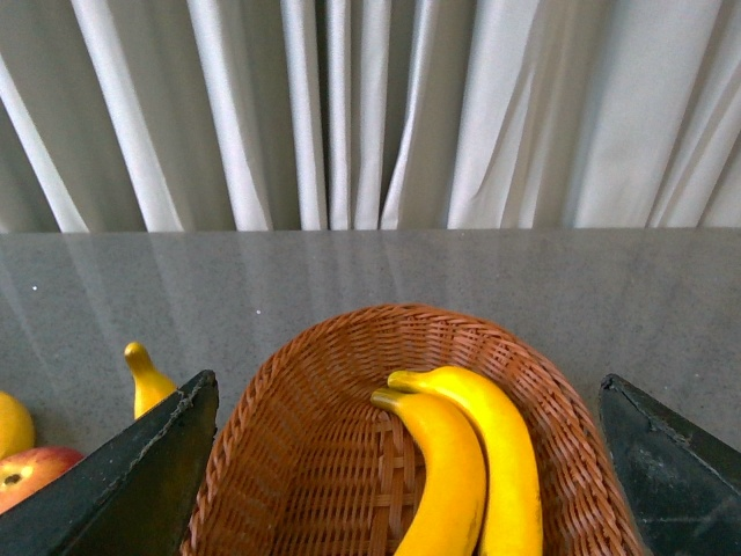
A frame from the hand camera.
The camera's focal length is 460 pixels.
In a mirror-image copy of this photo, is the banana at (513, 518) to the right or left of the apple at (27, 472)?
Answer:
left
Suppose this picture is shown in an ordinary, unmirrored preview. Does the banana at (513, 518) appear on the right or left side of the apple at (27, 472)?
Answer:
right
